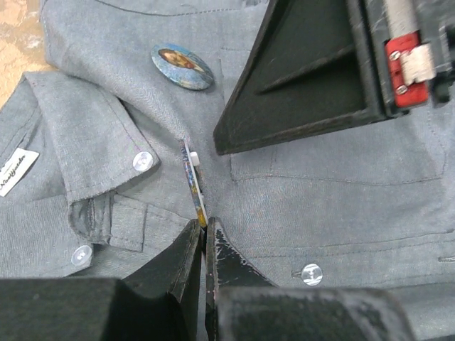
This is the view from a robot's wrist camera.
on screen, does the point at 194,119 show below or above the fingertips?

Above.

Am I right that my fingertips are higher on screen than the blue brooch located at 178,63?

No.

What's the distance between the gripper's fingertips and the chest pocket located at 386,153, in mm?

132 millimeters.

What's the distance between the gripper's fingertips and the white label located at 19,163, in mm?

123 millimeters.

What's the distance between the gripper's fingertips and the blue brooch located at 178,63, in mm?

110 millimeters.

